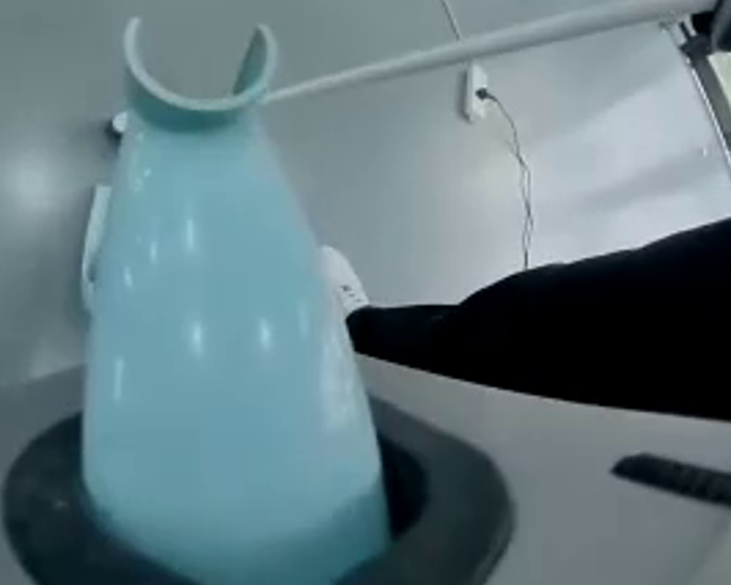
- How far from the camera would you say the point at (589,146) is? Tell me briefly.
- It's about 147.5cm away.
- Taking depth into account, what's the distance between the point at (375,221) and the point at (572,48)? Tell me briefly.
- 144.0cm
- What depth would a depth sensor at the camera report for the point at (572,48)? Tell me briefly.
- Approximately 160.9cm.
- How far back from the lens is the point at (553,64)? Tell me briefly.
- Somewhere near 147.6cm.
